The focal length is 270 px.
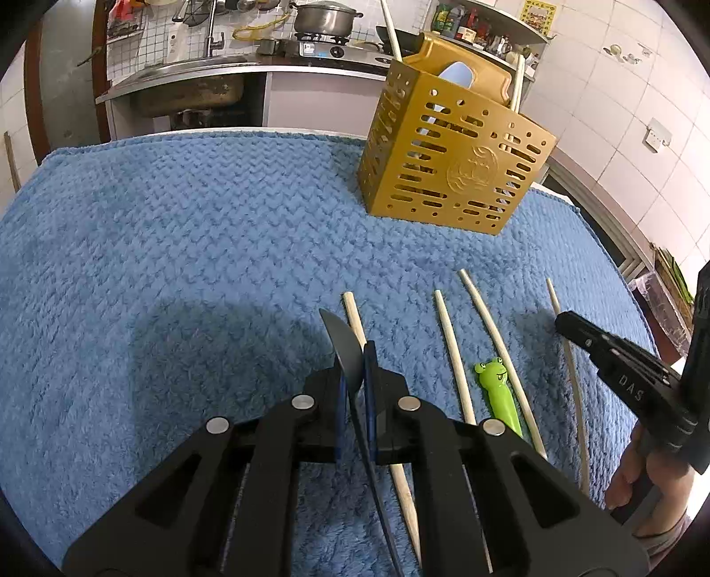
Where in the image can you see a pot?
(326, 19)

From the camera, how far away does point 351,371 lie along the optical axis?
0.11 metres

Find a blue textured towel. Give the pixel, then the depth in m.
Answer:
(177, 248), 0.164 m

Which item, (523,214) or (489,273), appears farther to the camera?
(523,214)

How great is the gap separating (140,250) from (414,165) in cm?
21.8

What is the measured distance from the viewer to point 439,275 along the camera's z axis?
8.08 inches

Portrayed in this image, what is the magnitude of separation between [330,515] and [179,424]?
0.08 m

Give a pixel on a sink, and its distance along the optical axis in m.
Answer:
[191,84], 0.622 m

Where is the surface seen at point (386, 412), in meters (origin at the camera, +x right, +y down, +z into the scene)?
(0.010, 0.040, 0.078)

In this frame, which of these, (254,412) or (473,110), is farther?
(473,110)

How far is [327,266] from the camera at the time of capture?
18.5 cm

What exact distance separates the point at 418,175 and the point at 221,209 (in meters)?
0.16

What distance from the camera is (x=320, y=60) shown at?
0.77 m

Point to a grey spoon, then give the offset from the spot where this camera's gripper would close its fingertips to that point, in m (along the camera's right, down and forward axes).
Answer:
[341,341], offset (-0.005, -0.010, -0.016)

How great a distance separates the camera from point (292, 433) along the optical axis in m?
0.06

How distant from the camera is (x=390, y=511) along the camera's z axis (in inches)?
3.87

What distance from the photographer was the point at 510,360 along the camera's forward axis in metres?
0.17

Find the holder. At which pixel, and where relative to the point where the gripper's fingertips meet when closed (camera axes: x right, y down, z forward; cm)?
[452, 164], offset (7.9, -13.1, 6.6)

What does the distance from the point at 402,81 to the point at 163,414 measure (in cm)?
25.6

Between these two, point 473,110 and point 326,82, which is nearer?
point 473,110

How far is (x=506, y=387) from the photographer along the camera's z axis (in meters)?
0.14

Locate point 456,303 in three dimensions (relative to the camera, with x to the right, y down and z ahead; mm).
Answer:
(75, 15, 192)
